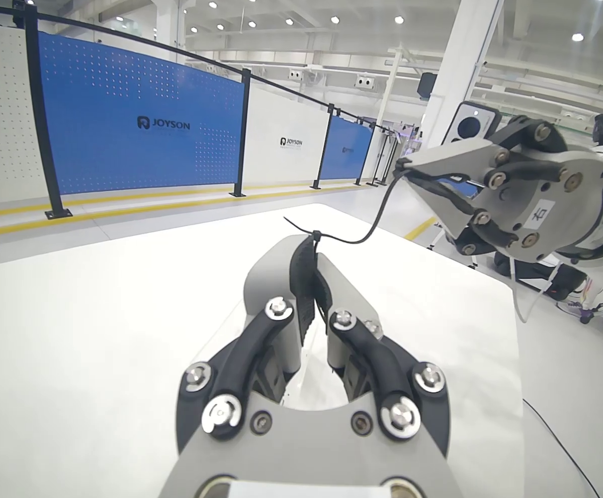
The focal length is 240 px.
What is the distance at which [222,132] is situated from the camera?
2144 mm

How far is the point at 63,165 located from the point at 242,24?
528.5 cm

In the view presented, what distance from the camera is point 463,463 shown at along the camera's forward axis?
19.1 centimetres

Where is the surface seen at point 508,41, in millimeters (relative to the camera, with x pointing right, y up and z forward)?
(3206, 3241, 3294)

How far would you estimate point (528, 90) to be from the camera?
136.87 inches

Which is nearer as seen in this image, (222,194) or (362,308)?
(362,308)

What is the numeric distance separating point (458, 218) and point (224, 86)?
2423 mm

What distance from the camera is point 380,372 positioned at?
69mm

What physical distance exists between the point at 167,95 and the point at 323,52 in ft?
14.487

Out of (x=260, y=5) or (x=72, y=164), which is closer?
(x=72, y=164)

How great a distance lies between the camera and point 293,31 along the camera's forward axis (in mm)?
4812

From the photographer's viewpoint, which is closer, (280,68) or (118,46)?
(118,46)

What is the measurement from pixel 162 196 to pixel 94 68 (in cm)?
94.4

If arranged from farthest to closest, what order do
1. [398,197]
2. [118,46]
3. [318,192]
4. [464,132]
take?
1. [398,197]
2. [318,192]
3. [118,46]
4. [464,132]

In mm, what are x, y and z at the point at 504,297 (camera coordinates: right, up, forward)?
(404, -97, 450)

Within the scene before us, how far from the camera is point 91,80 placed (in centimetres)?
136.3

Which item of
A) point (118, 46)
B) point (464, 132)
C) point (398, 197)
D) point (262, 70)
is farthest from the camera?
point (262, 70)

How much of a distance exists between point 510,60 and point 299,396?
556.7 cm

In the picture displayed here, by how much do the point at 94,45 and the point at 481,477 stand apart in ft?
7.330

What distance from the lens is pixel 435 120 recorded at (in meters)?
2.859

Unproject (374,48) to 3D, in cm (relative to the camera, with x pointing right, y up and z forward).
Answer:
(134.6, 374.0, 434.3)

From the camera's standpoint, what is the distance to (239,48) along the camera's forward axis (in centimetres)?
515.7

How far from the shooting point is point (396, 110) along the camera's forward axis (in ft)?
14.720
